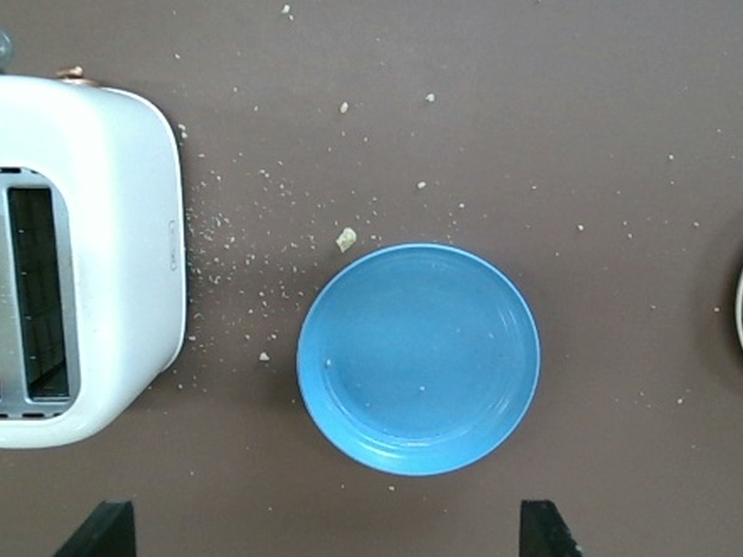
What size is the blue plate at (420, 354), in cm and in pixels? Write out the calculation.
True size ≈ 19.7 cm
Edge pixels: (299, 359), (539, 359)
Size in pixels = 539 - 299 = 240 px
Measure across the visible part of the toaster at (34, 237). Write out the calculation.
True size ≈ 21.4 cm
Edge pixels: (25, 77), (47, 445)
Size in pixels = √((47 - 25)² + (445 - 77)²) = 369 px
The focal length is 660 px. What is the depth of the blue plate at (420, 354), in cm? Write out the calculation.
Depth = focal length × true size / size in pixels = 660 × 19.7 / 240 = 54.2 cm
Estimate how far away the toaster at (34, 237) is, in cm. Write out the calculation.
Depth = focal length × true size / size in pixels = 660 × 21.4 / 369 = 38.3 cm
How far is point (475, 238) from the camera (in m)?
0.54
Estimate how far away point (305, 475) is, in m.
0.57
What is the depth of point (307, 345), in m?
0.53
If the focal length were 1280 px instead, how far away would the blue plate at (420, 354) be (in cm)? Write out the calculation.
Depth = focal length × true size / size in pixels = 1280 × 19.7 / 240 = 105.1 cm
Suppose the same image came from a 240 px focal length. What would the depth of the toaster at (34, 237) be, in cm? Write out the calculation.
Depth = focal length × true size / size in pixels = 240 × 21.4 / 369 = 13.9 cm
